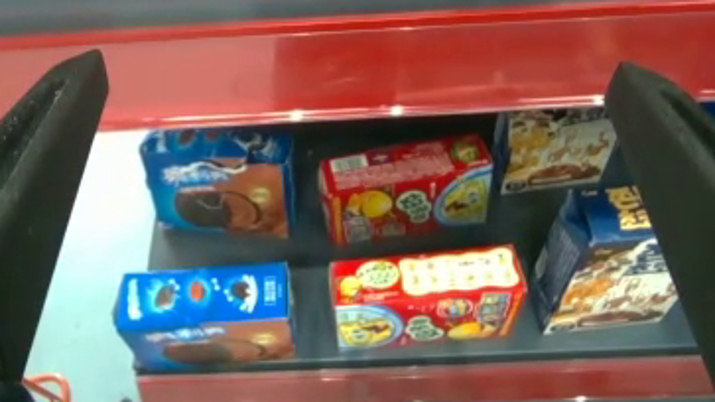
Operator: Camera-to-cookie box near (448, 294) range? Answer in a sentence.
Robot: The cookie box near (448, 294) sits about 16.8 inches away.
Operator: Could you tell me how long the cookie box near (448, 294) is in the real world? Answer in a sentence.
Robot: I'd guess 5.0 inches.
